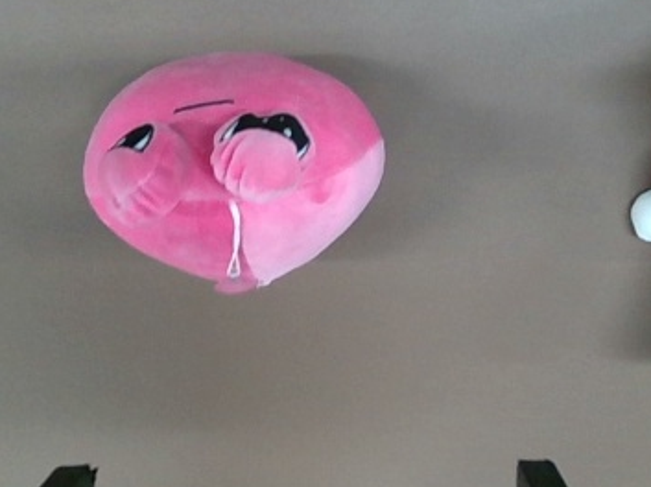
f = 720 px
the pink toy seen at (233, 161) span across - 16.0 centimetres
camera-to-pink toy seen at (233, 161) distance - 34.6 centimetres
